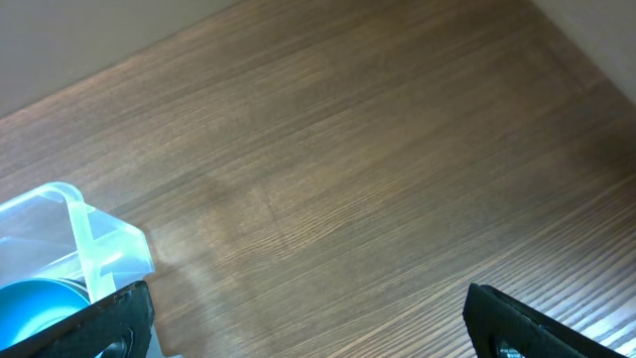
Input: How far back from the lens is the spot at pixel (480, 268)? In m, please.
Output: 0.388 m
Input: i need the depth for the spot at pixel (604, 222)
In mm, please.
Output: 396 mm
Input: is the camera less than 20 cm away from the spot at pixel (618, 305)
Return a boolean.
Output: false
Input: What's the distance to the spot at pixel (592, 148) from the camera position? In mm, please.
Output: 425 mm
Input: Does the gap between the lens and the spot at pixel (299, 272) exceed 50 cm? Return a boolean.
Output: false
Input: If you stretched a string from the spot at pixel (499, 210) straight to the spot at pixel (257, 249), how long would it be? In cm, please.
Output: 30.6 cm
